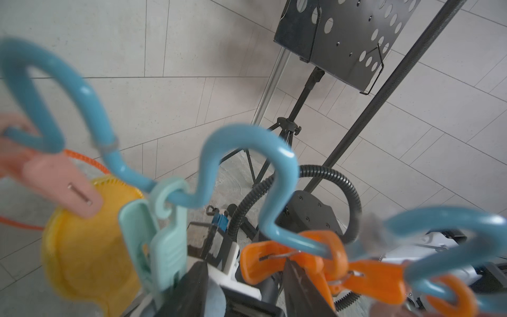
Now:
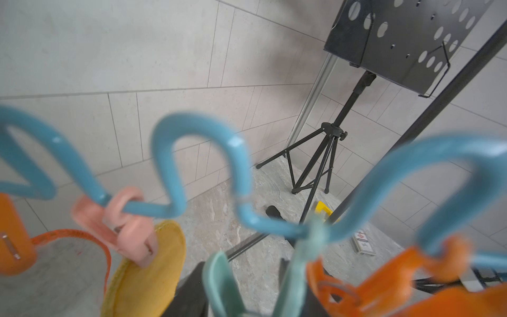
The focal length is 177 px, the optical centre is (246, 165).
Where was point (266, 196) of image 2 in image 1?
[226, 194]
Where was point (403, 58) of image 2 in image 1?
[346, 56]
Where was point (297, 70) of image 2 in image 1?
[251, 62]
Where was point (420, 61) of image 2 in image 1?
[360, 60]
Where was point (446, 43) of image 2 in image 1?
[380, 45]
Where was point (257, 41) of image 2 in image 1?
[203, 26]
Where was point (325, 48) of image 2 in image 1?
[275, 40]
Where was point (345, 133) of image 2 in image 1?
[299, 128]
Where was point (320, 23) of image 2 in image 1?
[273, 14]
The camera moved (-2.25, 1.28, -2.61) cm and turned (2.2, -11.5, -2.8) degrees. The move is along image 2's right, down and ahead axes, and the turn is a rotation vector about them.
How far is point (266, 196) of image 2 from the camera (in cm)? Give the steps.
Match in image 1: (226, 194)
Lens distortion: small
Without the rotation = (226, 194) rotated by (-2.2, 11.5, 2.8) degrees = (260, 201)
Shift in x = 260 - 266 = -6 px, too small to triangulate
Estimated depth ≈ 64.4 cm
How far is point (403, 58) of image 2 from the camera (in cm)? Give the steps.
Match in image 1: (346, 56)
Lens distortion: small, but non-square pixels can throw off triangulation
Estimated depth ≈ 37.2 cm
